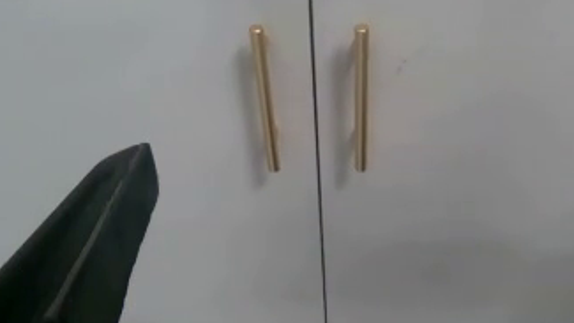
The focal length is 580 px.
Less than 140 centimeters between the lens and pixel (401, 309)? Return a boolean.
true
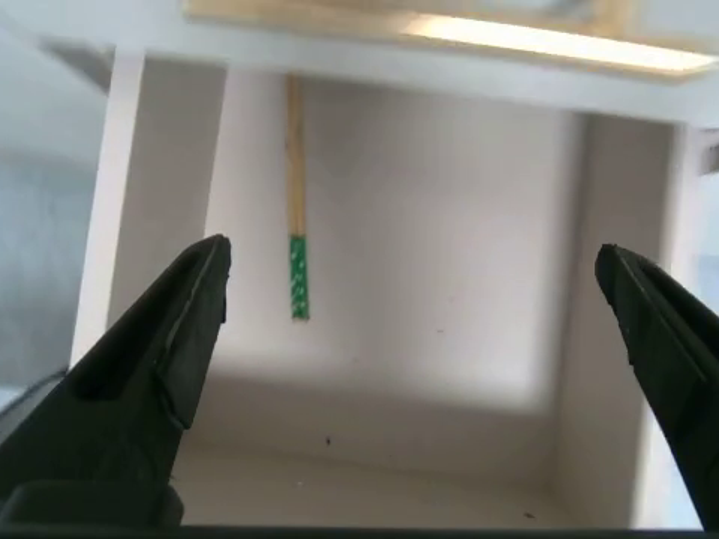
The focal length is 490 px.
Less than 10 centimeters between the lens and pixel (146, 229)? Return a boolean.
false
